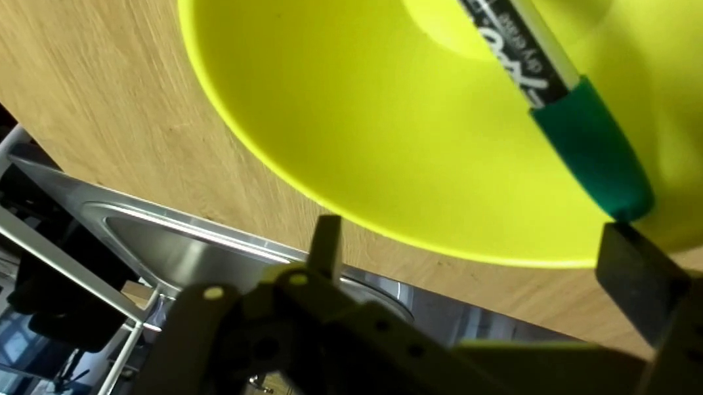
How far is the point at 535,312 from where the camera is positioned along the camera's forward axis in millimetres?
429

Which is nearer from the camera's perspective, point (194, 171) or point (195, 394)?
point (195, 394)

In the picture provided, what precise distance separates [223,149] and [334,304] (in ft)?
0.907

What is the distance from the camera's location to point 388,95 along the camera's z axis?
19.6 centimetres

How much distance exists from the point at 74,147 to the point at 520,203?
414 mm

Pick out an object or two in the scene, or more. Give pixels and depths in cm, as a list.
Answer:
- marker [593,146]: 13.9 cm
- yellow bowl [314,104]: 18.3 cm

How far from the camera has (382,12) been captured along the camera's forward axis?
0.612 ft

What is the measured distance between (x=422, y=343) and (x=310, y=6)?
12.4 cm

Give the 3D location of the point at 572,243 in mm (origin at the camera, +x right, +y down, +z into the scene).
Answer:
(82, 17, 176)

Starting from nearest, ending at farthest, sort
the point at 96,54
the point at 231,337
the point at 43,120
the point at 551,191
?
the point at 231,337 → the point at 551,191 → the point at 96,54 → the point at 43,120

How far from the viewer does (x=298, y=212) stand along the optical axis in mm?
413

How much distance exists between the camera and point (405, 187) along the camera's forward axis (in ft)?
0.650

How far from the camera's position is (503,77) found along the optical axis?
0.652ft

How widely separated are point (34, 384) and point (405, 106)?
5.589 meters

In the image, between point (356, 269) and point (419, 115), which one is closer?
point (419, 115)

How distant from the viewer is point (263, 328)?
11.4cm

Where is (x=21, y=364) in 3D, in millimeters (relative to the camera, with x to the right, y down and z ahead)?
(-2963, 1506, 4492)

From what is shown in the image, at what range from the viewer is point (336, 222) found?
0.149 meters
